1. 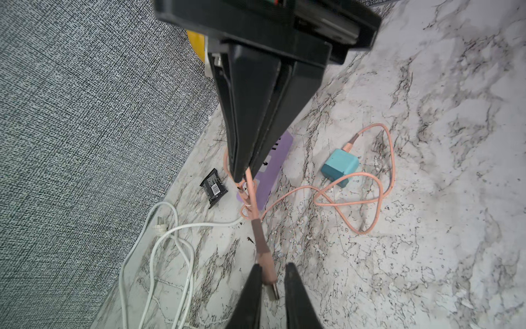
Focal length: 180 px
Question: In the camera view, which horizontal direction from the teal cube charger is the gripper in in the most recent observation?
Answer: left

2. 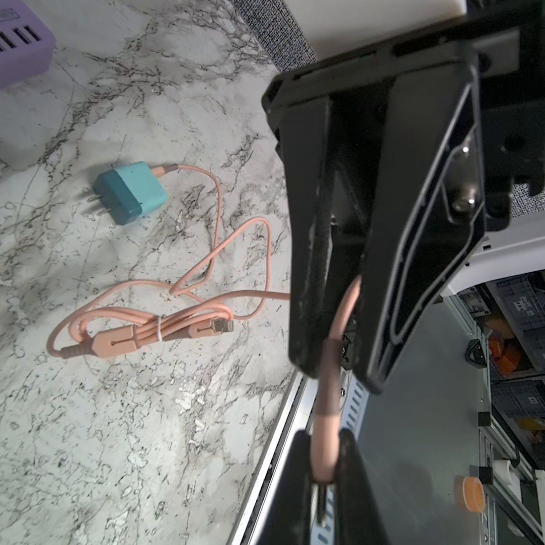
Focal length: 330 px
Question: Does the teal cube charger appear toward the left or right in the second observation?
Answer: left

